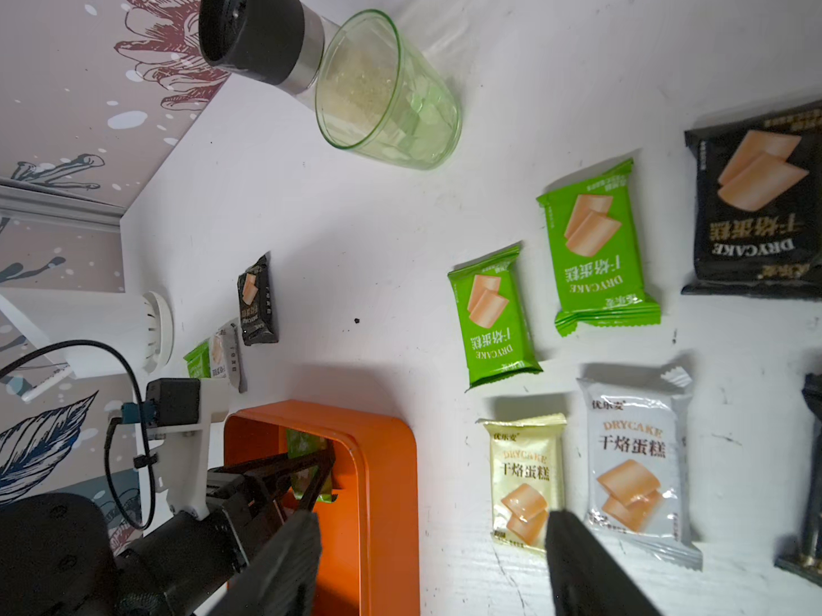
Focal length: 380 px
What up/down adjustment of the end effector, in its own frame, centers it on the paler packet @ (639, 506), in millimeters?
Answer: Move the gripper 78 mm down.
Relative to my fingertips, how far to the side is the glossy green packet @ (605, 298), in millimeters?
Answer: Should be 93 mm right.
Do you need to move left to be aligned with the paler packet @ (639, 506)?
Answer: no
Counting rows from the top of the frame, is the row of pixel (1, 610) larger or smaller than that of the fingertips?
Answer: The row number is larger for pixel (1, 610).
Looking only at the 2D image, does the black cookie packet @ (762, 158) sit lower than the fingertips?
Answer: No.
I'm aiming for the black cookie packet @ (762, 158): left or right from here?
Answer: Right.
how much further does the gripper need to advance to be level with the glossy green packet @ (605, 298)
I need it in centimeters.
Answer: Estimated 12.2 cm.
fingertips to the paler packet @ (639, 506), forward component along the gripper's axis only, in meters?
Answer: The paler packet @ (639, 506): 0.069 m.
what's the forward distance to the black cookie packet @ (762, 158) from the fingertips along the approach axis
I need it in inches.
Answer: 4.5 in.
